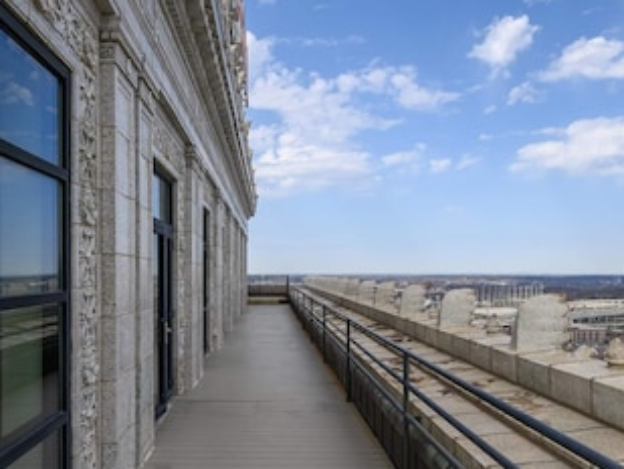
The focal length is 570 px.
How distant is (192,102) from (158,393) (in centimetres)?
439

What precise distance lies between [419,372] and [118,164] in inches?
148

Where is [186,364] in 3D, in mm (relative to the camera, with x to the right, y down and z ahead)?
(-1884, 1949, 8300)

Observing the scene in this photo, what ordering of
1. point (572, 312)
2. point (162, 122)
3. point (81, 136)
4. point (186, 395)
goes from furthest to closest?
point (186, 395), point (162, 122), point (572, 312), point (81, 136)

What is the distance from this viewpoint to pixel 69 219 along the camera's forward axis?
12.0ft

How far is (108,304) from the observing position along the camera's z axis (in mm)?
4245

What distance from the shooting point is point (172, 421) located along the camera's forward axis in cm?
663

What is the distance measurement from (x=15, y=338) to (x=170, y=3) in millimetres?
4582

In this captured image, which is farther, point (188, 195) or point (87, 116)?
point (188, 195)

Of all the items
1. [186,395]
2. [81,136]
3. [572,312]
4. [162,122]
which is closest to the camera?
[81,136]

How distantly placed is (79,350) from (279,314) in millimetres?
20658

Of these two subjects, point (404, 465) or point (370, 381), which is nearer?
point (404, 465)

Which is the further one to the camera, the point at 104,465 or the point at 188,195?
the point at 188,195

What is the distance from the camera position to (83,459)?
3768 millimetres

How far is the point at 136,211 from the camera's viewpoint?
16.3 ft

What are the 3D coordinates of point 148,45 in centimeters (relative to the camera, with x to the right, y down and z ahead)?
(-158, -178, 553)

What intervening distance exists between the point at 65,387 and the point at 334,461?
276 centimetres

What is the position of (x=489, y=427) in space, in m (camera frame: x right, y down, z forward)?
(1.19, 1.32, 3.92)

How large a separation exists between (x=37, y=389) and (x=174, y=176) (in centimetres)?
468

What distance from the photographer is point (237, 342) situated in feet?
45.9

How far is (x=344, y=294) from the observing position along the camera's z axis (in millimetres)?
18679

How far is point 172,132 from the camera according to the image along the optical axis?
7606 millimetres

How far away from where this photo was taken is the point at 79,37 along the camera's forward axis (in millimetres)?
3883
